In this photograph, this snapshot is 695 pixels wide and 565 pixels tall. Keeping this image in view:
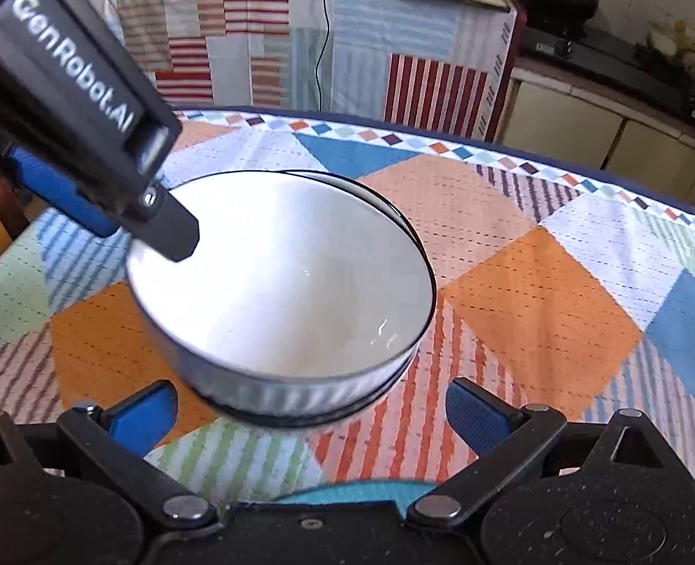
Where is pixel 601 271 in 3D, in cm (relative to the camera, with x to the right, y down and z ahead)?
(21.7, -1.0, 31.9)

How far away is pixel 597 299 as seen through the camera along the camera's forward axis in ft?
0.99

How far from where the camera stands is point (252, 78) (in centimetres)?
111.6

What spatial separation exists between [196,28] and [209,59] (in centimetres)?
10.5

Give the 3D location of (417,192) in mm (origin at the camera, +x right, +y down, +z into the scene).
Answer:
(61, -77, 362)

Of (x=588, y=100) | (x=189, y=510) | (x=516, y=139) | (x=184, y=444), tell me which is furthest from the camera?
(x=516, y=139)

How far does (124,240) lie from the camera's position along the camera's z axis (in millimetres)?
310

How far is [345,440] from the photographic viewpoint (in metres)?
0.23

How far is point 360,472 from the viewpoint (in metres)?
0.22

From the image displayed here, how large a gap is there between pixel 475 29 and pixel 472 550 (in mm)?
1111

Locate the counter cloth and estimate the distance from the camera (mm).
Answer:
(259, 39), 1017 mm

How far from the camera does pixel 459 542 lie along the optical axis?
51 millimetres

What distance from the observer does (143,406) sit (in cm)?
10.2

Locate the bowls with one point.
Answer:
[282, 291]

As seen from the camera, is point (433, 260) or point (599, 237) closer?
point (433, 260)

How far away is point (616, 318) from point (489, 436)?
254mm

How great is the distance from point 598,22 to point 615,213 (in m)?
1.24

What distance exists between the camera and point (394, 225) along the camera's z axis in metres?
0.19

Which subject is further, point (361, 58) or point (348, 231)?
point (361, 58)
